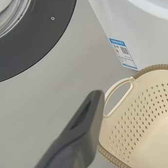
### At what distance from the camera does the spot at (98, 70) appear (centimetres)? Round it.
80 centimetres

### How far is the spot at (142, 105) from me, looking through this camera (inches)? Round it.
19 inches

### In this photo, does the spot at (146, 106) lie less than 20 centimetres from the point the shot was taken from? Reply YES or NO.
NO

